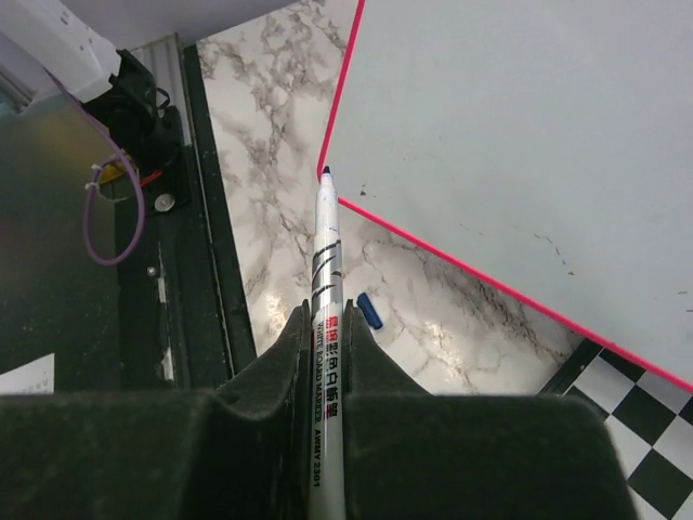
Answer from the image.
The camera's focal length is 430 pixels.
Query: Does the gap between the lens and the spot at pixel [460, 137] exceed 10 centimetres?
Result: yes
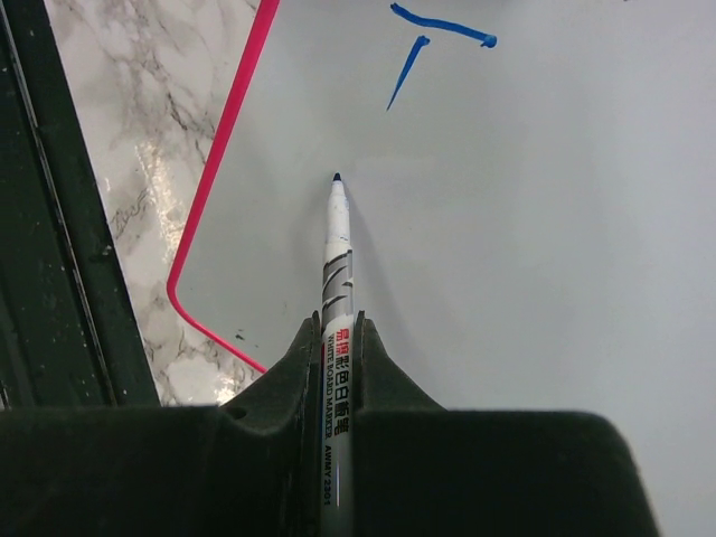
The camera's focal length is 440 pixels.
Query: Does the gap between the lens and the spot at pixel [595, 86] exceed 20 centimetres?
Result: no
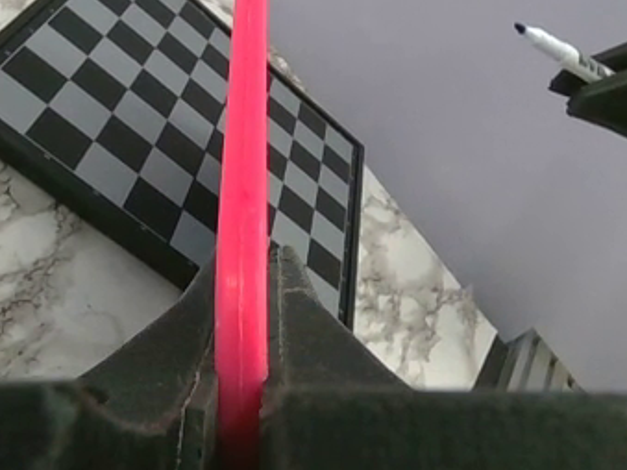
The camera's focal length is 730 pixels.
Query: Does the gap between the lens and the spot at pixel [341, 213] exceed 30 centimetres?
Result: yes
